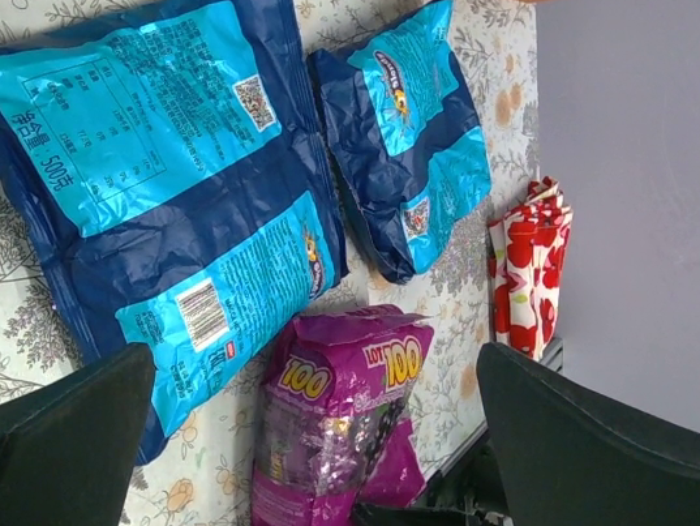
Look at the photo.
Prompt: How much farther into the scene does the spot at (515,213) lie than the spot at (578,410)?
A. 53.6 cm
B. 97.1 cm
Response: A. 53.6 cm

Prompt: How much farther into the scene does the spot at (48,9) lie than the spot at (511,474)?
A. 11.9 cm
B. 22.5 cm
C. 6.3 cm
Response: A. 11.9 cm

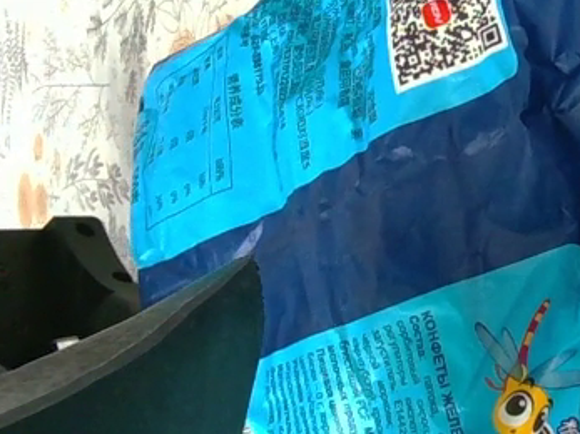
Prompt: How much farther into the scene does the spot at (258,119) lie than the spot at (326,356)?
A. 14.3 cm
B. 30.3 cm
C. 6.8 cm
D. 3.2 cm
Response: D. 3.2 cm

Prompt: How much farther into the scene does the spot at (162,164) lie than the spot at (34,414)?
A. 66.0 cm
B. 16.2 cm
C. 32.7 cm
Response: B. 16.2 cm

